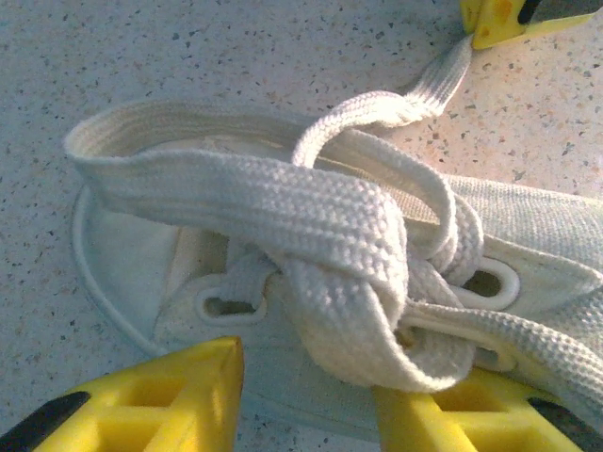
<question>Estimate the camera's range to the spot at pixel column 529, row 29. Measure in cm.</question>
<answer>About 13 cm.</answer>
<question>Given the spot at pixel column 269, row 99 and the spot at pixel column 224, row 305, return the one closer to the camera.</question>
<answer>The spot at pixel column 224, row 305.</answer>
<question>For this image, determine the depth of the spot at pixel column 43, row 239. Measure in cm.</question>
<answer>About 18 cm.</answer>
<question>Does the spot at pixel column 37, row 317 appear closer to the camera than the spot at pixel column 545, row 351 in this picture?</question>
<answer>Nope.</answer>
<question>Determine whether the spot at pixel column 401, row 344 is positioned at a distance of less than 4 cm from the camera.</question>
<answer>Nope.</answer>
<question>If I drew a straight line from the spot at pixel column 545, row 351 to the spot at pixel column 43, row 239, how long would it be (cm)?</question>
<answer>About 20 cm.</answer>
